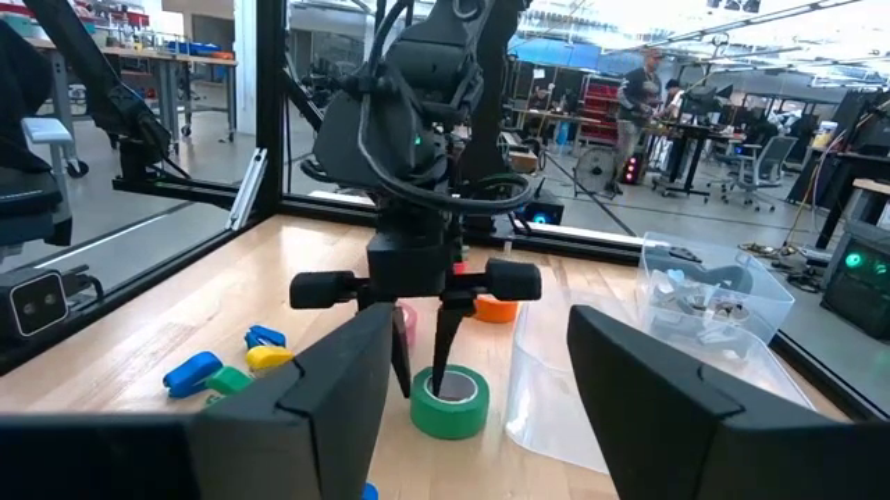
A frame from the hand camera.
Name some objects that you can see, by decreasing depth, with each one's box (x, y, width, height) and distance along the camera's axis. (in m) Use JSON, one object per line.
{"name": "gray office chair", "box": [709, 136, 89, 76], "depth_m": 4.655}
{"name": "gray office chair", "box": [0, 118, 74, 146], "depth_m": 1.369}
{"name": "clear plastic bin", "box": [637, 232, 157, 112], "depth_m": 0.515}
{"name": "pink tape roll", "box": [398, 303, 19, 46], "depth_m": 0.459}
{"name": "blue plastic clip", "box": [245, 325, 41, 25], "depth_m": 0.400}
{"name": "clear plastic bin", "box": [505, 289, 307, 185], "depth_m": 0.375}
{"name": "yellow plastic clip", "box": [246, 346, 49, 25], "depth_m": 0.362}
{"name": "blue plastic clip", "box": [163, 351, 59, 48], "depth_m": 0.333}

